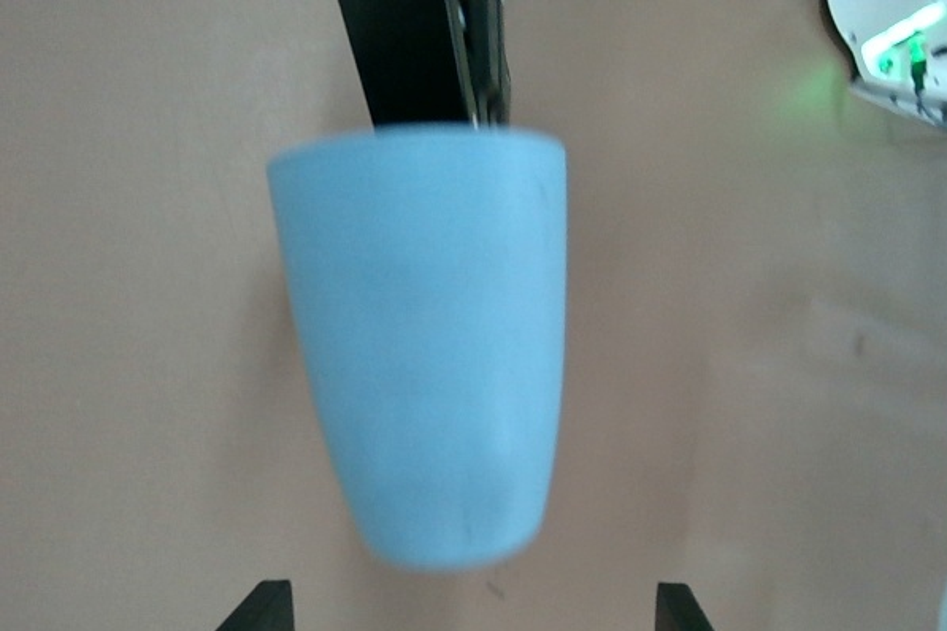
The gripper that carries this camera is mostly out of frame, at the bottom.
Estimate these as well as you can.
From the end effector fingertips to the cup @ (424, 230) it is 10 centimetres.
